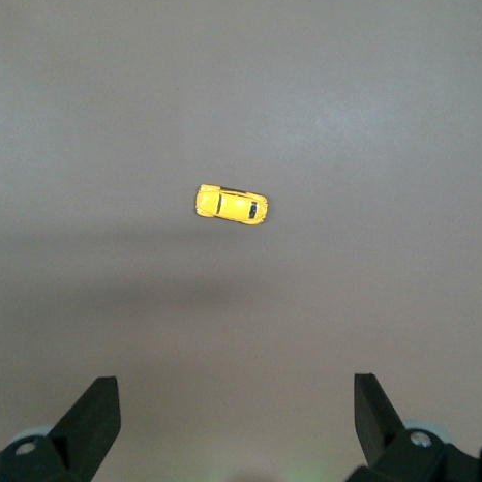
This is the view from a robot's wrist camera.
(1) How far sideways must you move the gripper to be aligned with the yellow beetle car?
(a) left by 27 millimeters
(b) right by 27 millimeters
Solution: (a)
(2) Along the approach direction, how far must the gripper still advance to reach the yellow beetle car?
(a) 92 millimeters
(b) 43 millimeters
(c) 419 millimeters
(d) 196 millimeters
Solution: (c)
